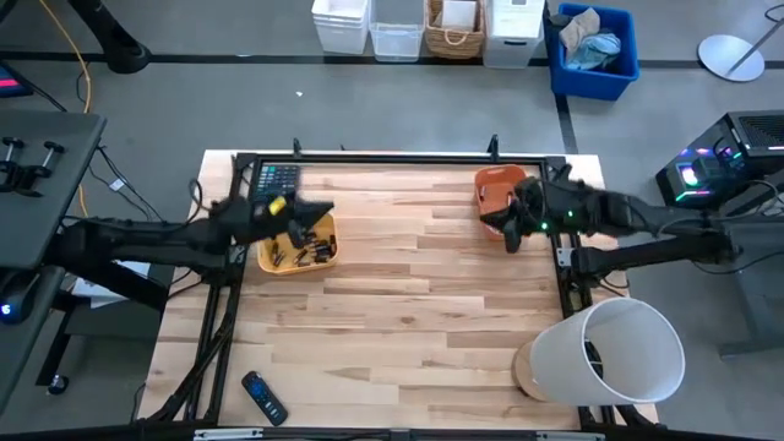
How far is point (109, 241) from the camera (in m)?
0.72
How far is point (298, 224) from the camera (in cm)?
74.6
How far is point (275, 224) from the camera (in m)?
0.80
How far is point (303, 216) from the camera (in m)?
0.79
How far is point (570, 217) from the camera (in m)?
0.66
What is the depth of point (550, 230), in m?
0.73
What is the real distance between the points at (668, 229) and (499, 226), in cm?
29.1
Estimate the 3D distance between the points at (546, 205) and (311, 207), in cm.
46.8
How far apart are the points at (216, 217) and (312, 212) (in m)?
0.19
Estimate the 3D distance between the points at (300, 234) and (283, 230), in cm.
8.2
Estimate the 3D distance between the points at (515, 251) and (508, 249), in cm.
1.2
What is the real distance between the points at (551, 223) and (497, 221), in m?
0.11
